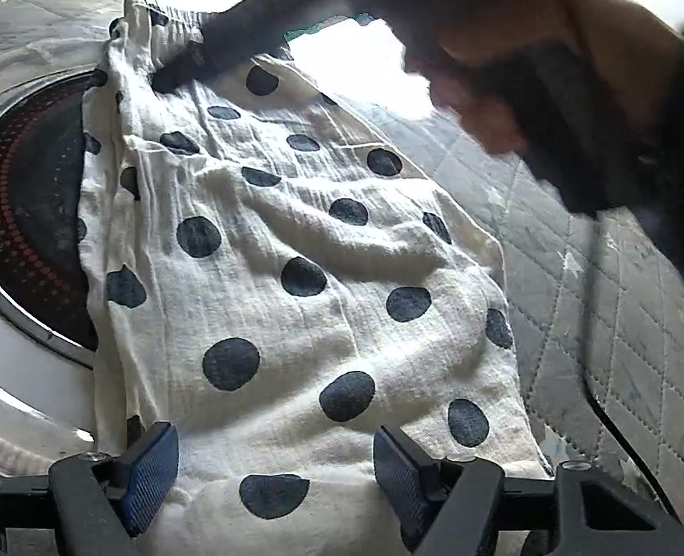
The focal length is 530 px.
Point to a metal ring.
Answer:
(18,231)

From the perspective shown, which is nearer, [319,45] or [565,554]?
[565,554]

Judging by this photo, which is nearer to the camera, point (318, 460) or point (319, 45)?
point (318, 460)

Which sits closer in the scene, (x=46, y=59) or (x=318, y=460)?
(x=318, y=460)

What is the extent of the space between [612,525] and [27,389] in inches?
6.89

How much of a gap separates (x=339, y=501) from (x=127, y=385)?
77 millimetres

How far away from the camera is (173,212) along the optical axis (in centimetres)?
22.3

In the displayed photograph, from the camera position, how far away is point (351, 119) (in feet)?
1.06

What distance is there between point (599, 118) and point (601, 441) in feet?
0.55

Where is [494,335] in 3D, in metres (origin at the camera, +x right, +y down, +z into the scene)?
(0.070, 0.025, 0.236)

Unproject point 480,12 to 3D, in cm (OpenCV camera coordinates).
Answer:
(5.1, -9.4, 16.8)

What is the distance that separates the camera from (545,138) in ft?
0.64

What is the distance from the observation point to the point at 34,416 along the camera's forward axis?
151 millimetres

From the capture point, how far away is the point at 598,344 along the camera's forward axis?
0.30m

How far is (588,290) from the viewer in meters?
0.34

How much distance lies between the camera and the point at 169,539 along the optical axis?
0.430ft

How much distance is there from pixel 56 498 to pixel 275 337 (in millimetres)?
127

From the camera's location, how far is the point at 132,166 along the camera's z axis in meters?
0.23
